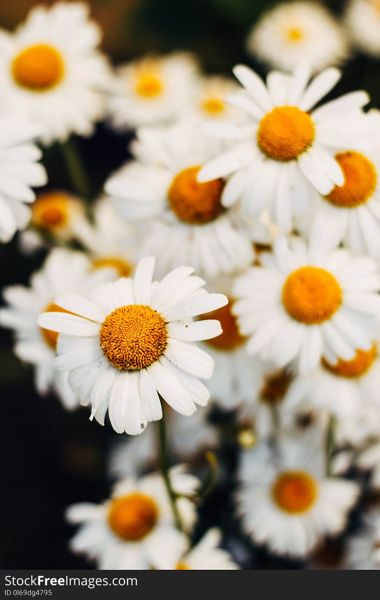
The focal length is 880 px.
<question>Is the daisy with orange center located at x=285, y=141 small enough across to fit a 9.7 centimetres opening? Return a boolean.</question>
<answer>true</answer>
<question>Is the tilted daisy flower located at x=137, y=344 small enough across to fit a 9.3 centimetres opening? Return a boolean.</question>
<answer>true</answer>
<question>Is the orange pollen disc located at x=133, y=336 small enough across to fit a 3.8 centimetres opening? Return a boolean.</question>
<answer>true</answer>
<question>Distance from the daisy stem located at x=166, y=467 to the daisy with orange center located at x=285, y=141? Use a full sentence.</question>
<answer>The distance of the daisy with orange center located at x=285, y=141 from the daisy stem located at x=166, y=467 is about 9.9 centimetres.</answer>
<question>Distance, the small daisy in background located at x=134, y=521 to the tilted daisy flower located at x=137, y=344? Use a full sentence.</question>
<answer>The estimated distance from the tilted daisy flower located at x=137, y=344 to the small daisy in background located at x=134, y=521 is 8.8 centimetres.</answer>
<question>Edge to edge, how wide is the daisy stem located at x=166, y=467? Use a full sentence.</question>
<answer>Width-wise, the daisy stem located at x=166, y=467 comes in at 0.2 centimetres.</answer>
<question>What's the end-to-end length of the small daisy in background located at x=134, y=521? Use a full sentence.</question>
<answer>The true length of the small daisy in background located at x=134, y=521, not its pixel size, is 4.8 centimetres.</answer>
